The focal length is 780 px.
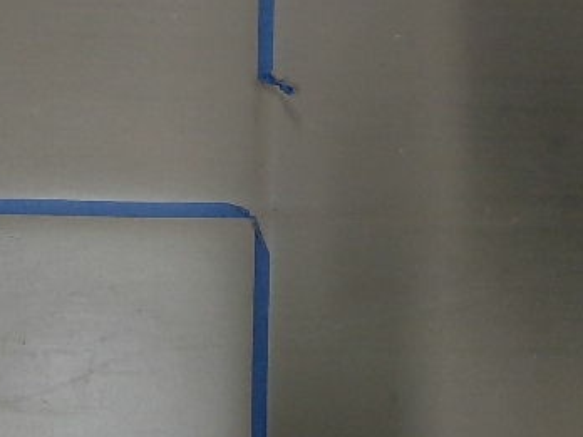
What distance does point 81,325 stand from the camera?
49.4 cm

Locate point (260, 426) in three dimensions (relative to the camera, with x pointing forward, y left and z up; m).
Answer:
(0.501, 0.020, -0.135)

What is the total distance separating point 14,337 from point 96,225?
8.8cm

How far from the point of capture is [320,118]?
50.7 cm

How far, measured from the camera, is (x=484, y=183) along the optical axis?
515 mm

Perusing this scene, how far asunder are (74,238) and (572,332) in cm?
33.1

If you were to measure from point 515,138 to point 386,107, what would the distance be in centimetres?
8.8

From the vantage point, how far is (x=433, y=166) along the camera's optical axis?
512 mm

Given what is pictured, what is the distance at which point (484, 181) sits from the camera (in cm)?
51.5

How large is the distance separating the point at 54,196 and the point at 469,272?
274 millimetres

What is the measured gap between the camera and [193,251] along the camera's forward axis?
50.0 centimetres

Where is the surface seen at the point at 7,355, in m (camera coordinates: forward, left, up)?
(0.490, 0.181, -0.088)

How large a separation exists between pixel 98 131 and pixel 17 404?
0.182 m

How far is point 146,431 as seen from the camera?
496 millimetres

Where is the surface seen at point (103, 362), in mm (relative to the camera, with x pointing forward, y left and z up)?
(495, 121, -92)

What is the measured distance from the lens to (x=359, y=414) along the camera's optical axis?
50.6cm

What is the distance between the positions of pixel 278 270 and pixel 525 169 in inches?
6.91

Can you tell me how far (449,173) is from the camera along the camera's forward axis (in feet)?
1.683
